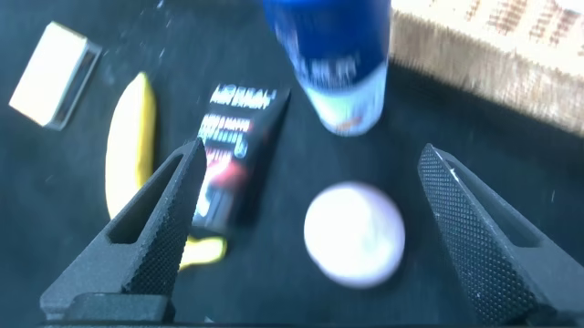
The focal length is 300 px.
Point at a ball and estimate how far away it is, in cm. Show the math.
Position in the image: (354, 234)
Edges: (354, 182), (354, 287)
Size in the image = 287 - 182 = 105 px
Actual size ≈ 6.9 cm
Depth = focal length × actual size / size in the image = 300 × 6.9 / 105 = 19.7 cm
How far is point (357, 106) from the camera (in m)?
0.166
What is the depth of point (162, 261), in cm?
8.7
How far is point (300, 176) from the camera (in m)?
0.244
